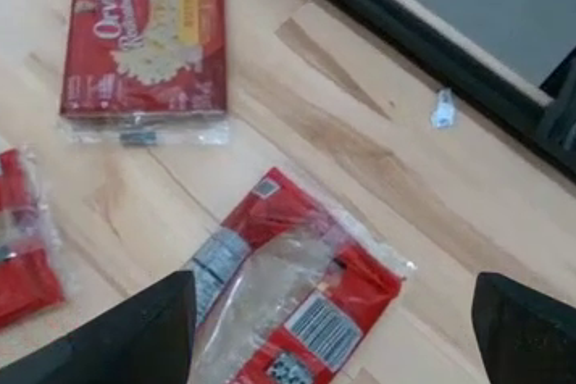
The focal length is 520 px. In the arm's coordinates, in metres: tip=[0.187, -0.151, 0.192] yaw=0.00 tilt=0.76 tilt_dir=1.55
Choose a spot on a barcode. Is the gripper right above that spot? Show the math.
Barcode: pixel (320, 325)
Spot straight below the gripper: (299, 376)
Error right in the image: about 0.011 m
Error up in the image: about 0.028 m
Image right, in the arm's axes = (cos(yaw), sin(yaw)) = (cos(0.00), sin(0.00)) = (1.000, 0.000)
Image up, in the arm's axes = (-sin(yaw), cos(yaw)) = (0.000, 1.000)
Move = error right * image right + error up * image up = 0.011 * (1.000, 0.000) + 0.028 * (0.000, 1.000) = (0.011, 0.028) m
New position = tip + move = (0.187, -0.151) + (0.011, 0.028) = (0.198, -0.123) m
Length of the move = sqrt(0.011^2 + 0.028^2) = 0.030 m
Lined up (within 0.02 m)? 0.030 >= 0.02, so no
